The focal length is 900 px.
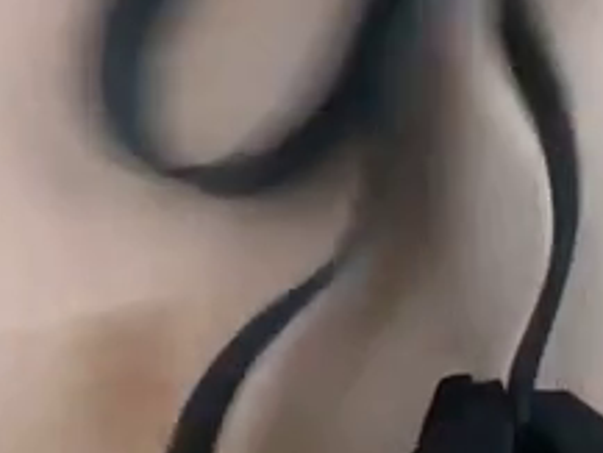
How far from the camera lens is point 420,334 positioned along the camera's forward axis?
0.364ft

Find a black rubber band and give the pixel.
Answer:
[534,90]

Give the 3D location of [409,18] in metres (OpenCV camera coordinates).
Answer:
(0.015, -0.027, 0.119)

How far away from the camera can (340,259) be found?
0.384 feet

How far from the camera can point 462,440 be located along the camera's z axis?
85mm

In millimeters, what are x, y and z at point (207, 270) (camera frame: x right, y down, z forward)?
(-12, 6, 124)

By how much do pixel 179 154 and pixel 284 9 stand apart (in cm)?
2.5

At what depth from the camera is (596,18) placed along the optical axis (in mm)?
109

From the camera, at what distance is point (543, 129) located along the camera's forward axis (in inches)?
4.31

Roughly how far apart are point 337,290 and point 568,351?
0.100ft

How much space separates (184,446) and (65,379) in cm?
2.1

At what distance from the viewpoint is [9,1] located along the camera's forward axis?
146mm

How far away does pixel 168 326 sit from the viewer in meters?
0.125

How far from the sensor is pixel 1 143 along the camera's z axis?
14.1 cm

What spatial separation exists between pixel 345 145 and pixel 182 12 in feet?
0.108
